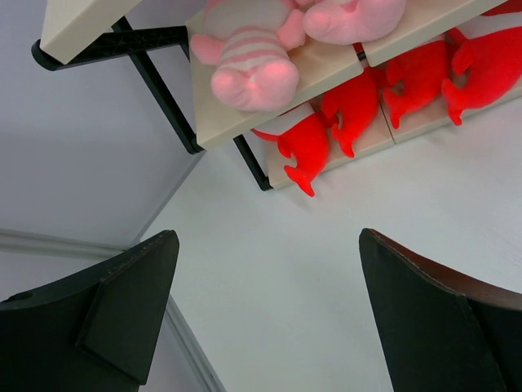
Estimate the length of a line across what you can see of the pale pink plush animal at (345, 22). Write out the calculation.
Actual span ≈ 8.8 cm
Opposite edges: (303, 22), (398, 22)
Span in pixels = 398 − 303 = 95 px
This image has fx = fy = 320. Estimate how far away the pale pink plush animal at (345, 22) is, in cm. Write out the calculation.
Distance = focal length × actual span ÷ span in pixels = 320 × 8.8 ÷ 95 = 29.6 cm
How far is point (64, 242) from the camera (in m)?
0.693
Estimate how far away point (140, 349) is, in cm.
10.8
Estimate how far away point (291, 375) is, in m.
0.521
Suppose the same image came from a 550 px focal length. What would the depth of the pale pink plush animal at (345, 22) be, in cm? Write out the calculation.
Distance = focal length × actual span ÷ span in pixels = 550 × 8.8 ÷ 95 = 50.9 cm
